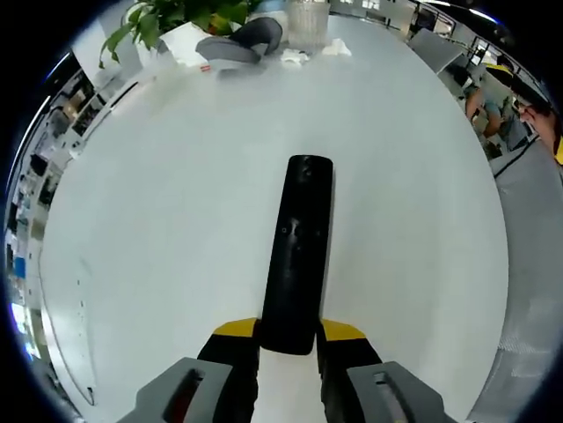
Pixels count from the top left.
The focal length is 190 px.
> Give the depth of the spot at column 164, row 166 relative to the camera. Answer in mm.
Roughly 175 mm from the viewpoint.
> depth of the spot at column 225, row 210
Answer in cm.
About 15.5 cm from the camera.
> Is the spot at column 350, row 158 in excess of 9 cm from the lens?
yes
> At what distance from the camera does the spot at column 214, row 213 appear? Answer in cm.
It's about 15.5 cm away.
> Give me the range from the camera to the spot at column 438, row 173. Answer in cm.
About 16.2 cm from the camera.
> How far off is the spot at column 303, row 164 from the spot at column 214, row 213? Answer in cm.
Around 8.7 cm.
